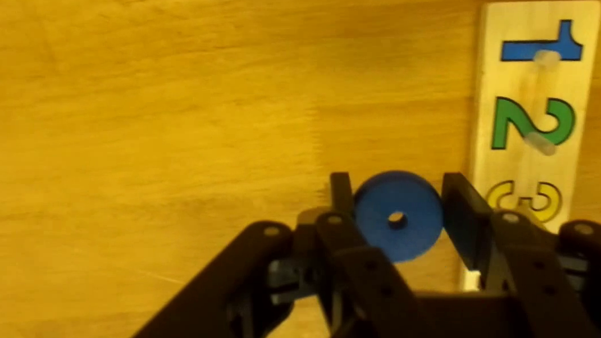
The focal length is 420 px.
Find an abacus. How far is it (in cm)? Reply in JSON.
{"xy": [508, 78], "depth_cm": 20.9}
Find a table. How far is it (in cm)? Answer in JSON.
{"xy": [132, 117], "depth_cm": 23.3}
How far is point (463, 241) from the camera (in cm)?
14.7
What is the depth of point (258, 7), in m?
0.212
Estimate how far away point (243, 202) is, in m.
0.246
